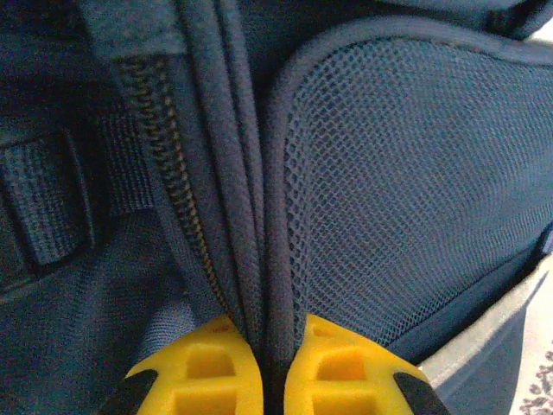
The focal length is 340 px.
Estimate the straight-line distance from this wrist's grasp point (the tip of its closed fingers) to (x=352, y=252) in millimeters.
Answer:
33

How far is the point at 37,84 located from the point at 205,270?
5.7cm

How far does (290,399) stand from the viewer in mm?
56

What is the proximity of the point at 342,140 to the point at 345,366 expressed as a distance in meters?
0.05

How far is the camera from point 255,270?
7.3 cm

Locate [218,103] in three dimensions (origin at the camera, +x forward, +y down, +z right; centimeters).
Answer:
(6.4, -2.0, -1.0)

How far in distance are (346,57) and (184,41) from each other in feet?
0.13

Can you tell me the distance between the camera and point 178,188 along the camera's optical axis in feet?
0.23

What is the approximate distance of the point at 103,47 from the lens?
0.06 meters

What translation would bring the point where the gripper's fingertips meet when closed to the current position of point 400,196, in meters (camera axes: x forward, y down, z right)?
(0.010, -0.038, 0.039)

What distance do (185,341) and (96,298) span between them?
0.04 meters

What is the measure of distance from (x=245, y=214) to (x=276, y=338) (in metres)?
0.03

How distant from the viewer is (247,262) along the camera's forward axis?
0.235ft

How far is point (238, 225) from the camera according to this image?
0.07m

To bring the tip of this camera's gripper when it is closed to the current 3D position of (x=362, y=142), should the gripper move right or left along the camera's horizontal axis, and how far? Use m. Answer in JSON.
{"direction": "right", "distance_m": 0.024}

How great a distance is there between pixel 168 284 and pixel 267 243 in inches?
1.76

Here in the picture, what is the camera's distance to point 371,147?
0.09m

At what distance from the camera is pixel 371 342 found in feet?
0.24

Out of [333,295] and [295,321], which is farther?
[333,295]

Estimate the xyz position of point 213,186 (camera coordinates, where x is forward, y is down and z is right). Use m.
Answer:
(0.069, -0.005, -0.012)

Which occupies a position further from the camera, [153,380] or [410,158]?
[410,158]

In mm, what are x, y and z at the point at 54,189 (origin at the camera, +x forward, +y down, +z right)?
(80, -5, -51)

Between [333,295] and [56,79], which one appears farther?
[333,295]

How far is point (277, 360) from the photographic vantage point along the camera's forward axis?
0.07 meters
